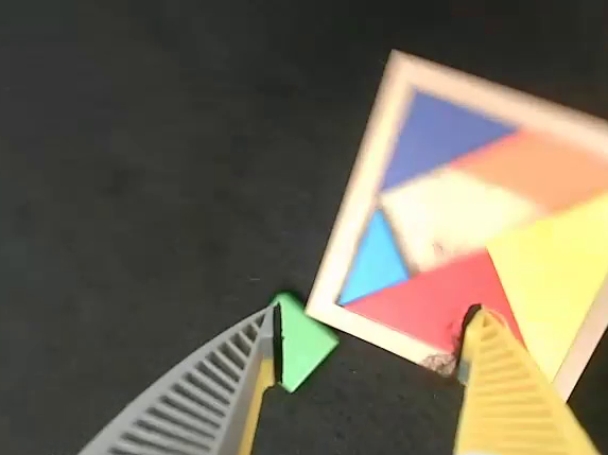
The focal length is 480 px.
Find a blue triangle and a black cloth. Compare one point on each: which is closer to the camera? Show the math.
Blue triangle: pixel (440, 132), depth ≈ 20.1 cm
Black cloth: pixel (168, 142), depth ≈ 22.4 cm
Comparison: 20.1 < 22.4
Closer to the camera: blue triangle
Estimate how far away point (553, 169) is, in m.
0.196
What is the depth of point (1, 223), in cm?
24.8
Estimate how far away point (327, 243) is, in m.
0.220
